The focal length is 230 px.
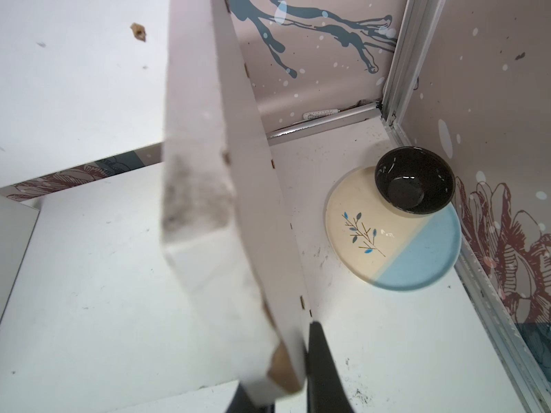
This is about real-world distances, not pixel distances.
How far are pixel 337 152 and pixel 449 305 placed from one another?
0.998 ft

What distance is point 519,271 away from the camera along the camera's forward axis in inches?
12.28

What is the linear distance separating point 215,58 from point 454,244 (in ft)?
1.38

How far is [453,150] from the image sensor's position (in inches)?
14.90

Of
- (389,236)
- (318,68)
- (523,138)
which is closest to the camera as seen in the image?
(523,138)

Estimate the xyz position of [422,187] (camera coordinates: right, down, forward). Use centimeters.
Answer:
(24.5, -2.9, 37.4)

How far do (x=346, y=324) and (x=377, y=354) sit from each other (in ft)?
0.17

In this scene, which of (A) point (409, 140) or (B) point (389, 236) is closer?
(B) point (389, 236)

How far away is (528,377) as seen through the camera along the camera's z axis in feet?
1.01

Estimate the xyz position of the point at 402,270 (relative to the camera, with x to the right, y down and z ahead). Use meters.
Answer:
(0.197, 0.092, 0.350)

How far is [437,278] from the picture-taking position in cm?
33.5

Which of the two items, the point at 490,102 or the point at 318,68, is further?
the point at 318,68

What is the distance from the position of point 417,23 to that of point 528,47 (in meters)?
0.18

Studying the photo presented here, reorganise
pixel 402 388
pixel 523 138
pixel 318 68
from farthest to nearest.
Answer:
pixel 318 68 > pixel 402 388 > pixel 523 138

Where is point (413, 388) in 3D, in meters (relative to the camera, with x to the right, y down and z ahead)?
(0.182, 0.223, 0.297)

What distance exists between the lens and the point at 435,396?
0.950ft

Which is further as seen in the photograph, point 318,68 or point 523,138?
point 318,68

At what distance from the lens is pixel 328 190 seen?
435 millimetres

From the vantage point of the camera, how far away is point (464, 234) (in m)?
0.40

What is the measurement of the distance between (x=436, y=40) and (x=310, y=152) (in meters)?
0.27

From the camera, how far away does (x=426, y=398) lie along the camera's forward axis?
0.954 ft

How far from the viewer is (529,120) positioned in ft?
0.82

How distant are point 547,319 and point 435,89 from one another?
354 millimetres
